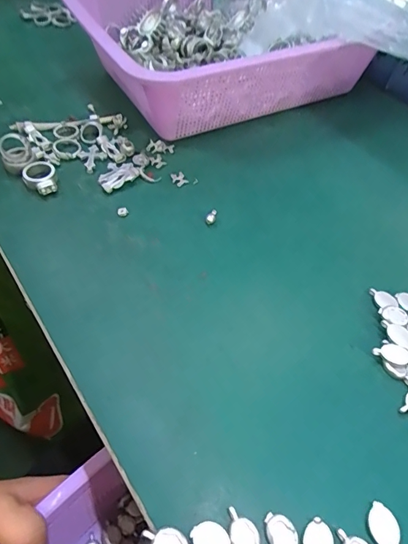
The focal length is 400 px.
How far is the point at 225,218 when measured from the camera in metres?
0.324

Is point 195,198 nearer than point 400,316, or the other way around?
point 400,316

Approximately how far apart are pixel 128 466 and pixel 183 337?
0.268 ft

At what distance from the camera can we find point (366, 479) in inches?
8.43

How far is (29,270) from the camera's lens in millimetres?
289

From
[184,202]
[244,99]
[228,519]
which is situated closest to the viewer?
[228,519]

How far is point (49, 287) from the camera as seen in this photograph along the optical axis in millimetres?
282

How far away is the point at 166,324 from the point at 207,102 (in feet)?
0.676

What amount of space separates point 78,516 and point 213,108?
0.361 metres

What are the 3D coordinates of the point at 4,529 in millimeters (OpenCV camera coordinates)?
(-130, 167, 270)

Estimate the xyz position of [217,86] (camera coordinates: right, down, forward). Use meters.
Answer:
(0.011, -0.158, 0.338)

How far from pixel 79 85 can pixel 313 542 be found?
1.549ft

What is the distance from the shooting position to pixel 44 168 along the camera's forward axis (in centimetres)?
33.7

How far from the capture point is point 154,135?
376 millimetres

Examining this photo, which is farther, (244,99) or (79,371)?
(244,99)

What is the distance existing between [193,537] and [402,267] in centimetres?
23.2

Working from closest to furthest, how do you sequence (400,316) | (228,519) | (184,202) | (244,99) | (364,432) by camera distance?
(228,519), (364,432), (400,316), (184,202), (244,99)

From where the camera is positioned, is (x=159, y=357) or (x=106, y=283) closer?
(x=159, y=357)

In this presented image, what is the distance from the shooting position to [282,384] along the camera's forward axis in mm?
244

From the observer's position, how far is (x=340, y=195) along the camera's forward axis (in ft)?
1.141

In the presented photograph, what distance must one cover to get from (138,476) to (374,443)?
131mm

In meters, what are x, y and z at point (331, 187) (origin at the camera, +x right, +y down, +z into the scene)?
(0.113, -0.075, 0.353)

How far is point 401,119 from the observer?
0.433 m
